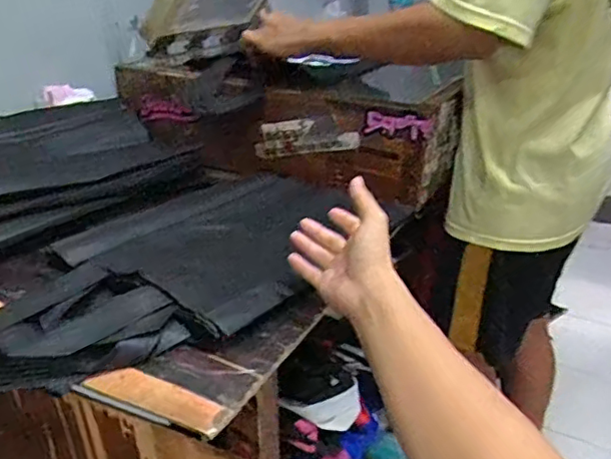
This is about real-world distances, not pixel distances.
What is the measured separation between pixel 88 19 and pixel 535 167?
99.9cm

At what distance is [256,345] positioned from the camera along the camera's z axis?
0.58 metres

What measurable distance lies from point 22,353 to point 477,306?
2.578 ft

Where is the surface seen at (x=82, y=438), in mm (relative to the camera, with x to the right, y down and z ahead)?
(-369, 346, 969)

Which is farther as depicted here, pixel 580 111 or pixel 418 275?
pixel 418 275

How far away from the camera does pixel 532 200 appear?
978 mm

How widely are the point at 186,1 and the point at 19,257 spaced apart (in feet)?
2.22

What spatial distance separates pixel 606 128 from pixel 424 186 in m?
0.39

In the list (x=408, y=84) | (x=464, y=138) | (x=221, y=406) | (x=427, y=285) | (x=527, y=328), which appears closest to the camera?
(x=221, y=406)

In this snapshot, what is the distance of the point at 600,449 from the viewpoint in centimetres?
152.4

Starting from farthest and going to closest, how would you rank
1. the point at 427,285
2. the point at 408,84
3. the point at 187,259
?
the point at 427,285
the point at 408,84
the point at 187,259

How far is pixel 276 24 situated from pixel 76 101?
44.0 cm

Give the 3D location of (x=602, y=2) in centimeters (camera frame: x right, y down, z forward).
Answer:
(44.1, -33.7, 87.0)

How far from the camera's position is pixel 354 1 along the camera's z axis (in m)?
2.56

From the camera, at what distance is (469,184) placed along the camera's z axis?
1037 mm

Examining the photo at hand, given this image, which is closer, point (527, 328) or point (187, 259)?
point (187, 259)

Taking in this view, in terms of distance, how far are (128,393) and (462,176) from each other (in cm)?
73.0

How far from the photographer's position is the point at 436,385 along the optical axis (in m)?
0.42

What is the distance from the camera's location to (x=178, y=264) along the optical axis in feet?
2.21

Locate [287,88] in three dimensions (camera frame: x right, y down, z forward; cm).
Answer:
(-2.9, -23.5, 97.9)

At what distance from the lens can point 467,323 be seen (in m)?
1.09

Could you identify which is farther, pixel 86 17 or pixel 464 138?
pixel 86 17

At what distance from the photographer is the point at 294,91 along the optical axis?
0.97m
